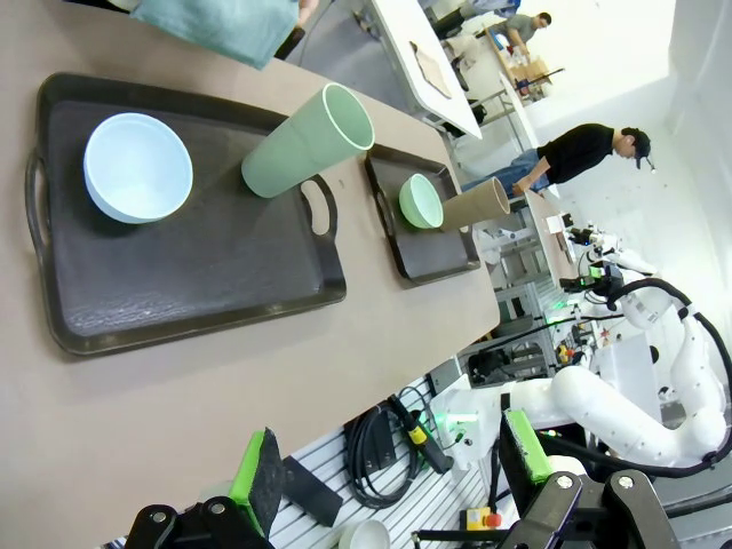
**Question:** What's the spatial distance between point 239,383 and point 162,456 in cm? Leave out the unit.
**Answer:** 14.0

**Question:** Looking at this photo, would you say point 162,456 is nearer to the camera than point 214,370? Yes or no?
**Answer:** yes

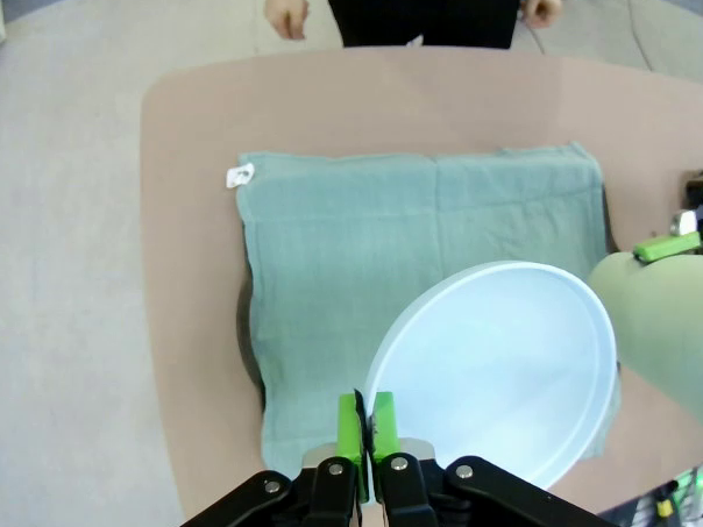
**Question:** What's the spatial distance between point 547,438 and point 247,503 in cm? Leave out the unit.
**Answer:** 14.1

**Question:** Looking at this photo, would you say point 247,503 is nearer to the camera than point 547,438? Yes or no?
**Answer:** yes

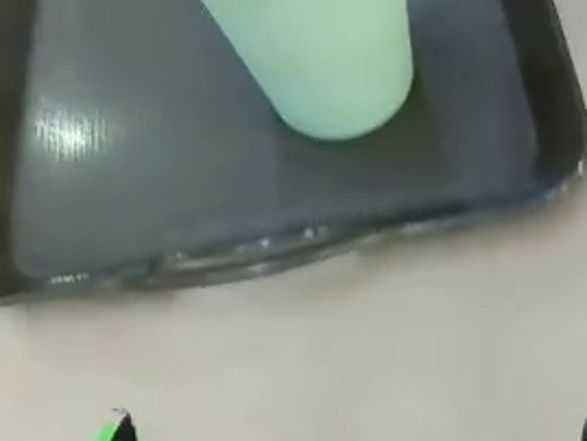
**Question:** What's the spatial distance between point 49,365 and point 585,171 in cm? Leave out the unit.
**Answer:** 24.7

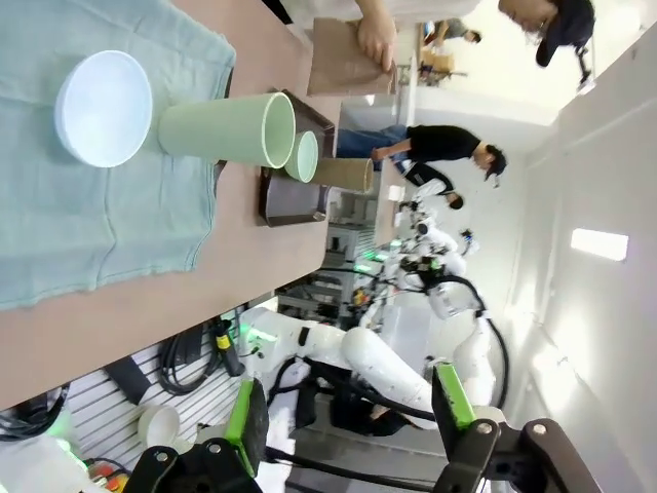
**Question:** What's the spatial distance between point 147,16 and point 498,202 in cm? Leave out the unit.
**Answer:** 512.2

